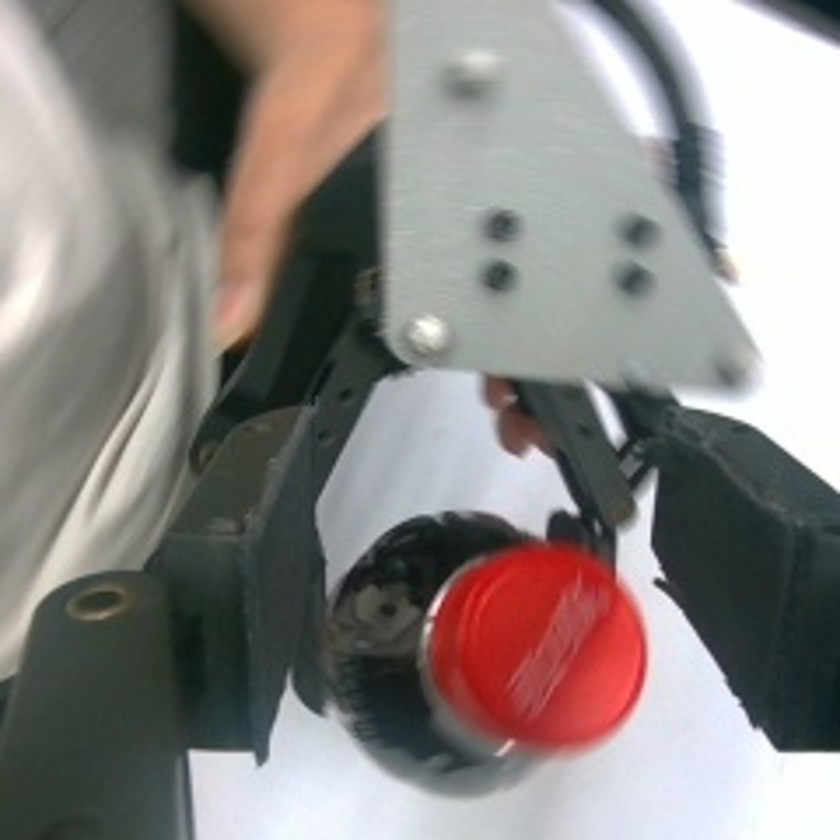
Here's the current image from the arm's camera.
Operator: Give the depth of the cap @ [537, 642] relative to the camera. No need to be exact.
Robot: I'd say 12 centimetres.
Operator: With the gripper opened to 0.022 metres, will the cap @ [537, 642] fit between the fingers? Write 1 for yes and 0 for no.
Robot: 0
